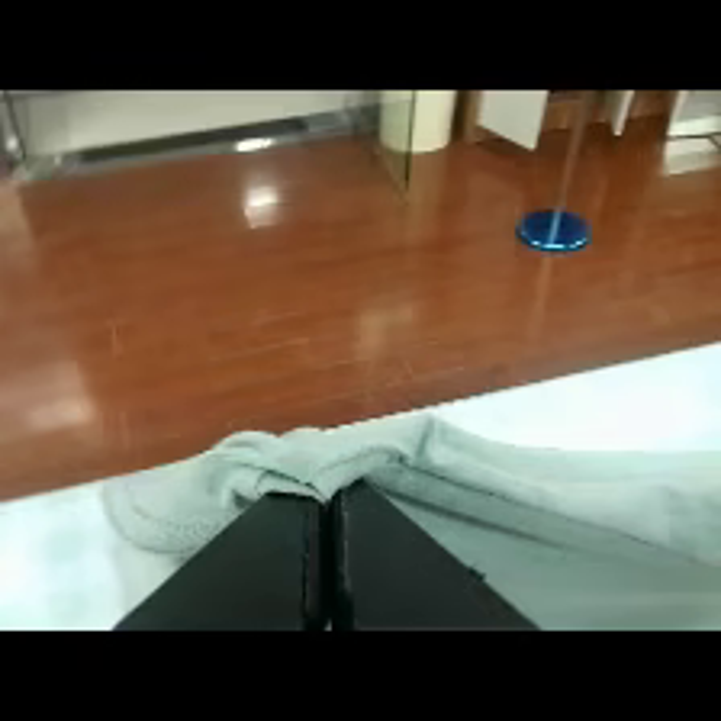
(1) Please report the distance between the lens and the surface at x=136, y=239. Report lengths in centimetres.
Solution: 125.2 cm.
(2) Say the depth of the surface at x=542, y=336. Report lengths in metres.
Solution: 1.063 m.
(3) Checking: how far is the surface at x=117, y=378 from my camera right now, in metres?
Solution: 1.018 m.
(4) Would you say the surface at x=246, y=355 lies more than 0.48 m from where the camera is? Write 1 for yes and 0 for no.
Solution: 1
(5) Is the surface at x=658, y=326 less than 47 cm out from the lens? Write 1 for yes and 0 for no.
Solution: 0
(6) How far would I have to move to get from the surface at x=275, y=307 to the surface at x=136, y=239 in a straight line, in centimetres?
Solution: 29.6 cm.
